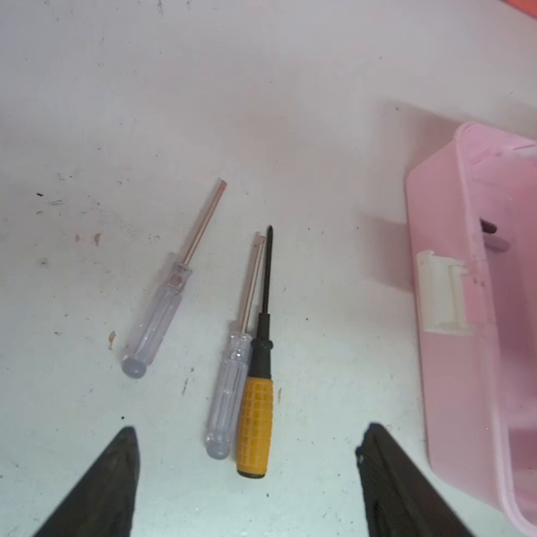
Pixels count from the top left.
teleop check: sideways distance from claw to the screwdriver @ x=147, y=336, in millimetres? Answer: left 64 millimetres
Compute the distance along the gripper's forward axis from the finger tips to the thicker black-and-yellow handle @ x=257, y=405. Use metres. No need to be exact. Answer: 0.11 metres
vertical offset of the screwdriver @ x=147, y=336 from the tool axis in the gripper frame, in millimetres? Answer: down 75 millimetres
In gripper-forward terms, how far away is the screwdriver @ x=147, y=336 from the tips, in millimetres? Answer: 131 millimetres
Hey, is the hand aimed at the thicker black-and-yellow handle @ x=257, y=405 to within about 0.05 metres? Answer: no
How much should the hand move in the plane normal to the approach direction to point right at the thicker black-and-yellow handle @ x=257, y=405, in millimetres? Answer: right 8 millimetres and down 108 millimetres
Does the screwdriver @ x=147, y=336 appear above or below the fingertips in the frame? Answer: above
